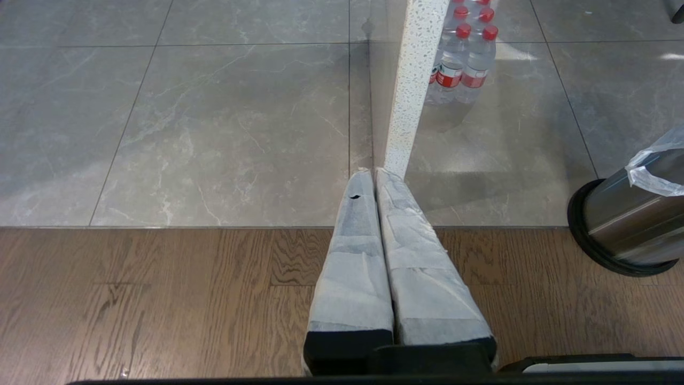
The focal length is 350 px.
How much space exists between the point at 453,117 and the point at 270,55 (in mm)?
580

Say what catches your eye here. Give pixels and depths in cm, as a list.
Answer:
- bin (624,229): 67.0 cm

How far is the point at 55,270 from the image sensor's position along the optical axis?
767mm

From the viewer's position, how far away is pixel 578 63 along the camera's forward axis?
1017 millimetres

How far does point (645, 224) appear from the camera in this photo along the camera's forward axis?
0.63m

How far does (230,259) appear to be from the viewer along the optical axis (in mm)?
772

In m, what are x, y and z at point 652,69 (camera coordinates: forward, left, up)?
(0.999, -0.904, 0.383)

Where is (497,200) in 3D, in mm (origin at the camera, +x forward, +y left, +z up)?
(826, -372, 0)

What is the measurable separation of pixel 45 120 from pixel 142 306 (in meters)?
0.65

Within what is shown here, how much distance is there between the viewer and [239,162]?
88.9 centimetres

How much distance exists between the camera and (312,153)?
897 mm

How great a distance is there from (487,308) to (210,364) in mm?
566

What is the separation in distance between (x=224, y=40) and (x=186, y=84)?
0.20 m

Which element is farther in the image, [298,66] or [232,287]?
[298,66]

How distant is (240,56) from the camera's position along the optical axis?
1.07 metres

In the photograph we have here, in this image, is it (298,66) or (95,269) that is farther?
(298,66)

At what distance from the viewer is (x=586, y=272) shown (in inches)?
29.35

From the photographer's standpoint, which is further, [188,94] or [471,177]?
[188,94]
